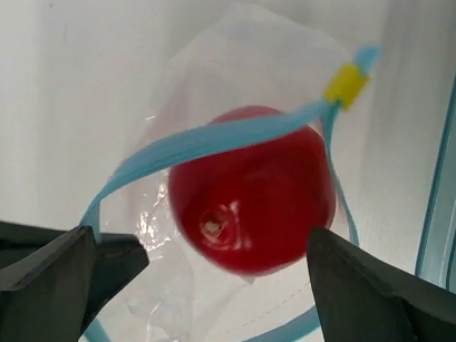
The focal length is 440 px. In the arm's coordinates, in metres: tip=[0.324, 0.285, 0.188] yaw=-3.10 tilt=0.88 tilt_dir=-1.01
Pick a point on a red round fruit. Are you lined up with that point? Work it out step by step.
Red round fruit: at (254, 203)
Spot straight below the gripper: (246, 216)
Gap right in the image ≈ 0.002 m
Gap up in the image ≈ 0.006 m
Image right, in the arm's axes = (cos(yaw), sin(yaw)) = (cos(-3.10), sin(-3.10)) = (-0.999, -0.042)
Image up, in the arm's axes = (-sin(yaw), cos(yaw)) = (0.042, -0.999)
Move = gap right · image right + gap up · image up = 0.002 · (-0.999, -0.042) + 0.006 · (0.042, -0.999) = (-0.002, -0.006) m
New position = tip + move = (0.324, 0.285) + (-0.002, -0.006) = (0.322, 0.279) m
Distance to move = √((-0.002)² + (-0.006)²) = 0.006 m
Lined up (within 0.02 m)? 0.006 < 0.02, so yes
